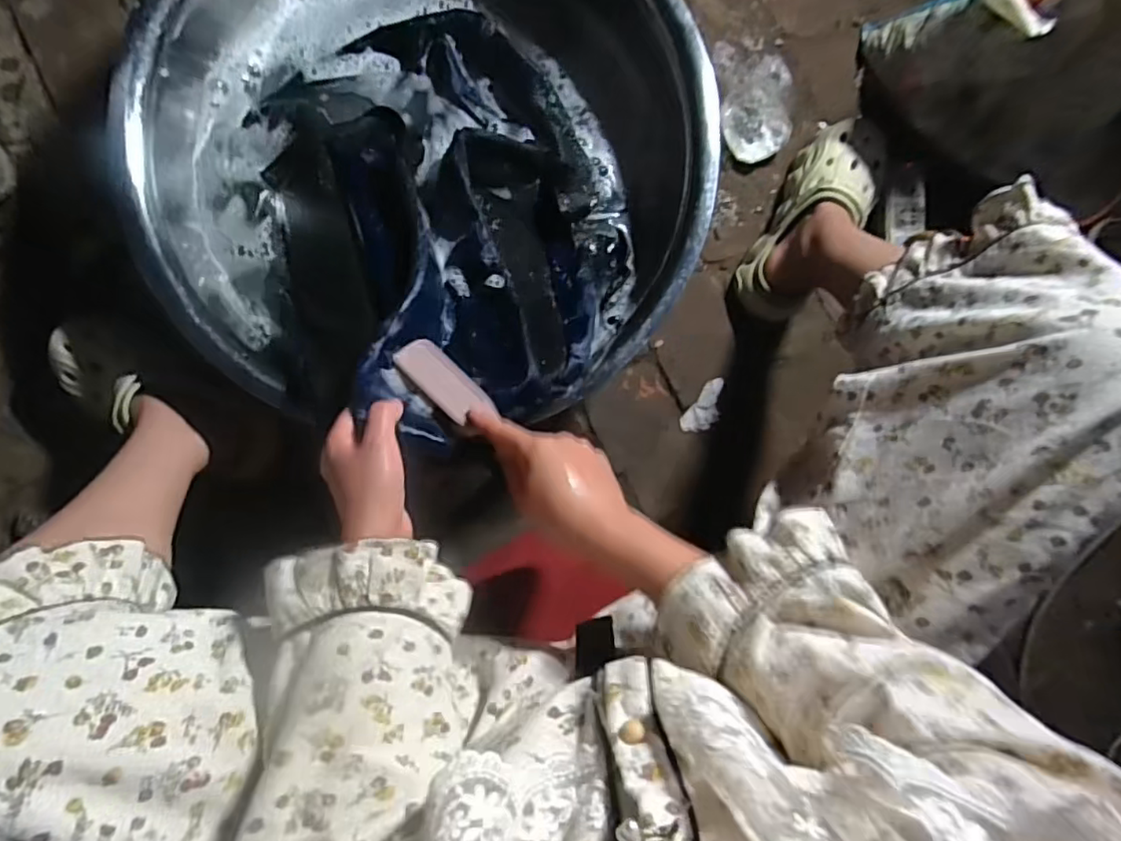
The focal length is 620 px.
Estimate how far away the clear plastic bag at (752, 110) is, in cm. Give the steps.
Endpoints: (739, 43), (755, 165)
Real size: about 15.1 cm
Size in pixels = sqrt((755 - 739)^2 + (165 - 43)^2) = 123 px
Distance = focal length * real size / size in pixels = 620 * 15.1 / 123 = 76.1 cm
